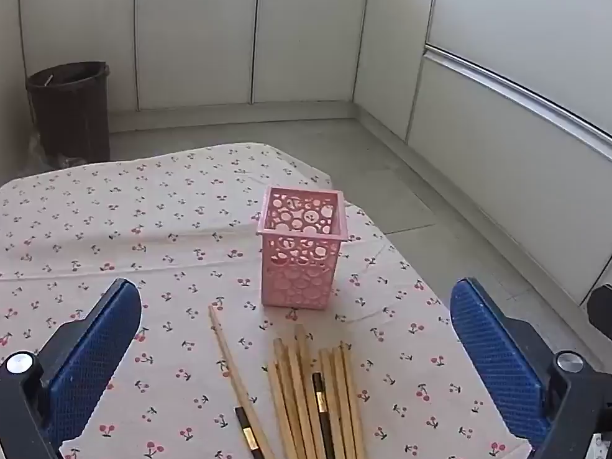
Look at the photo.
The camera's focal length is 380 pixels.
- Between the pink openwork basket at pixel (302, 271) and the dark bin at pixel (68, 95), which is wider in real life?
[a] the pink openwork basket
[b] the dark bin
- [b]
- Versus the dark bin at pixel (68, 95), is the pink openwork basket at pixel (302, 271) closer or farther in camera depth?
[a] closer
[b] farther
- [a]
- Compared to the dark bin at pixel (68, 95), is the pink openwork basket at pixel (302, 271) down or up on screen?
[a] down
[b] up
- [a]
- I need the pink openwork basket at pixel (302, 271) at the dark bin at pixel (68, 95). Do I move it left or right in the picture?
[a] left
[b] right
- [a]
